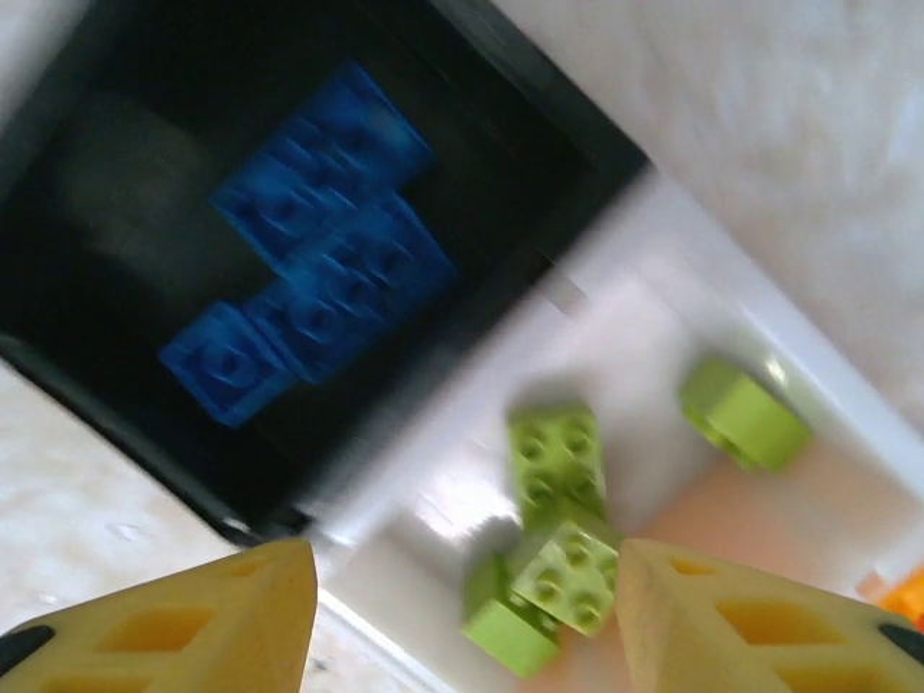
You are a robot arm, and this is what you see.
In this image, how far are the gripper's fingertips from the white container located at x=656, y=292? 14.4 cm
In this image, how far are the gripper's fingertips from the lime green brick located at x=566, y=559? 10.2 cm
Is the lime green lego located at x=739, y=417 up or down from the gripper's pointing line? down
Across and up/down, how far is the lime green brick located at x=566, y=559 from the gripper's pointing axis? right by 3.4 cm, down by 6.9 cm
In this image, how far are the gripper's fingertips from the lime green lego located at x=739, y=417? 12.8 cm
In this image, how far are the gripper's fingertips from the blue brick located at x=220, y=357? 13.7 cm
